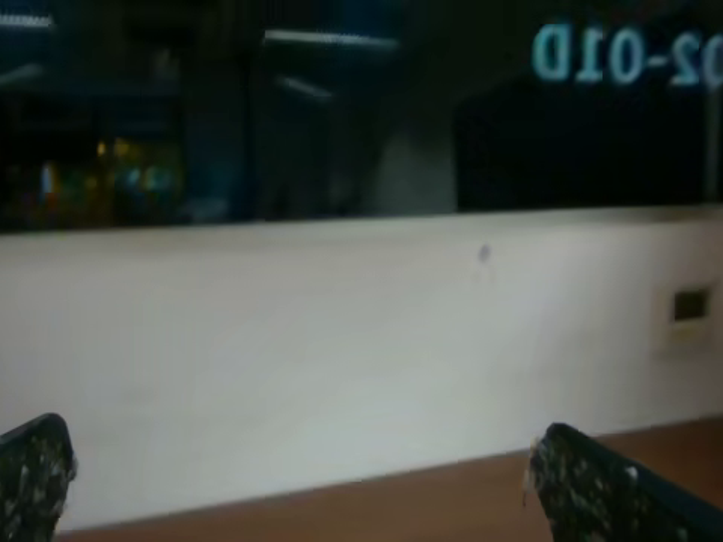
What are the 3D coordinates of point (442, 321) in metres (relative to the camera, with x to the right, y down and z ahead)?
(0.122, 0.078, 0.772)

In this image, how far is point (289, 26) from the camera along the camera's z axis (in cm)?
64.7

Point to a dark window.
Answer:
(208, 104)

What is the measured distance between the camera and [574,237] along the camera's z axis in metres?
0.847

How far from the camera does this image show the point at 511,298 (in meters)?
0.814

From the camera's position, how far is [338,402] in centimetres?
72.1

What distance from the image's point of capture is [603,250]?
870 mm

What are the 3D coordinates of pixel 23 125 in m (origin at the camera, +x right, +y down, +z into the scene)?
(-0.403, -0.174, 0.542)

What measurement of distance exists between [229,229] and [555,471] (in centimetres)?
59.6

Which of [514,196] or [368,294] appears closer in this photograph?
[368,294]

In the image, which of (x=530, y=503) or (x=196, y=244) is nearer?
(x=196, y=244)

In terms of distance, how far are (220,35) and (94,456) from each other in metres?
0.573

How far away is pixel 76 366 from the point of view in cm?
58.7

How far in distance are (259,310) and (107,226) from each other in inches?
8.86

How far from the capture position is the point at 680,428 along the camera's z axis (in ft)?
3.070

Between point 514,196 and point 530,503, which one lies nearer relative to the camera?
point 530,503

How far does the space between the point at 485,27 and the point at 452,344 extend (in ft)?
1.586

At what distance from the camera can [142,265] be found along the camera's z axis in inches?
23.88
